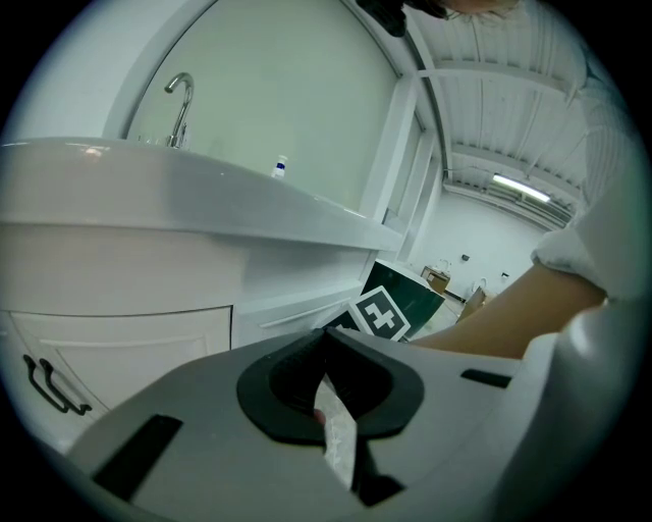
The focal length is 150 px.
What's farther from the viewpoint: point (330, 300) or point (252, 209)? Answer in a sentence.
Answer:
Between point (330, 300) and point (252, 209), the greater distance from the camera belongs to point (330, 300).
camera to point (443, 224) distance pls
Answer in a sentence.
Answer:
Point (443, 224) sits 115.9in from the camera.
Okay, how far behind point (329, 176) does point (414, 253) sit? Answer in a sentence.
Answer:
The camera's distance to point (414, 253) is greater than its distance to point (329, 176) by 70.6in.
